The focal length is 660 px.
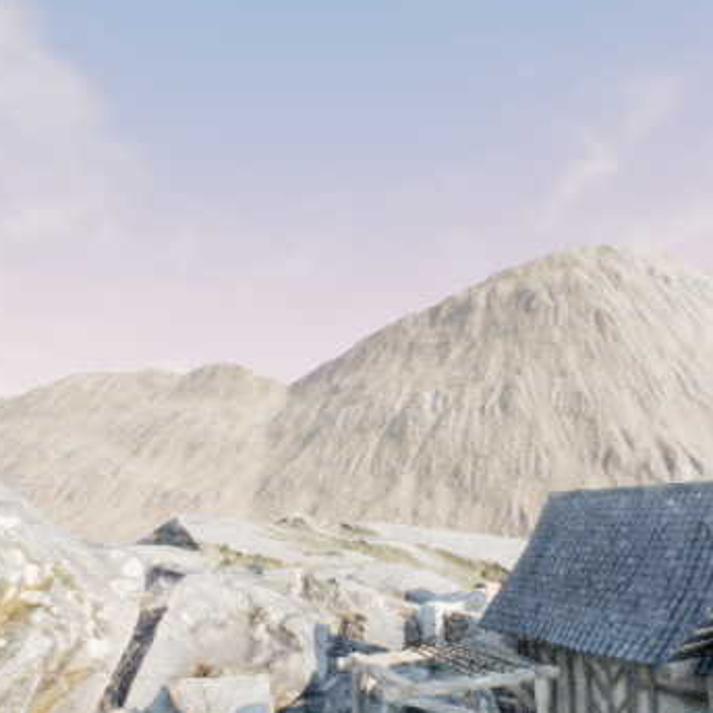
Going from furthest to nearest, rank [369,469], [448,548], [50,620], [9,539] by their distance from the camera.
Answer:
[369,469], [448,548], [9,539], [50,620]

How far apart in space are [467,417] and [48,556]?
66072 mm

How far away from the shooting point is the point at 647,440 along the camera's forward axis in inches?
2656

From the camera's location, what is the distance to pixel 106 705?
14.2 meters

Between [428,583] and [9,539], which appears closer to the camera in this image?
[9,539]

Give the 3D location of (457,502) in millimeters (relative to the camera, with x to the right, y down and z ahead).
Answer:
(10485, 15603, 66542)

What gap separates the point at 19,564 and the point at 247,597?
20.9 ft

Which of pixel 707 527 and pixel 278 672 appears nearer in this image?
pixel 707 527

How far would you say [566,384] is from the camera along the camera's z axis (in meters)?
78.9

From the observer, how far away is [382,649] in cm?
1813

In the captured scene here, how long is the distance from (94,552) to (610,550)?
13.1 meters

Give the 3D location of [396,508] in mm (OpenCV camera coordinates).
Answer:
(4333, 16528, 67795)

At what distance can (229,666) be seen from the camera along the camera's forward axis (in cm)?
1671

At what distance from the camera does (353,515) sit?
69096 mm

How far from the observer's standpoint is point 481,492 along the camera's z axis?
66.5m

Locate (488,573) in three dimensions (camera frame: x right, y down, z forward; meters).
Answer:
(6.27, 10.44, 29.84)

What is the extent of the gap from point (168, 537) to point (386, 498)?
140ft

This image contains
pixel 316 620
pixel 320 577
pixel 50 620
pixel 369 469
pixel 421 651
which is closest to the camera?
pixel 421 651

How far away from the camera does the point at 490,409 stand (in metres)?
78.7

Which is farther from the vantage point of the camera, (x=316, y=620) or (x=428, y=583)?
(x=428, y=583)

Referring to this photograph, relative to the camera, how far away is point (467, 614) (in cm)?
1873

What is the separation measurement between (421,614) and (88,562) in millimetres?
9855

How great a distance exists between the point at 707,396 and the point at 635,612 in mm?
71322
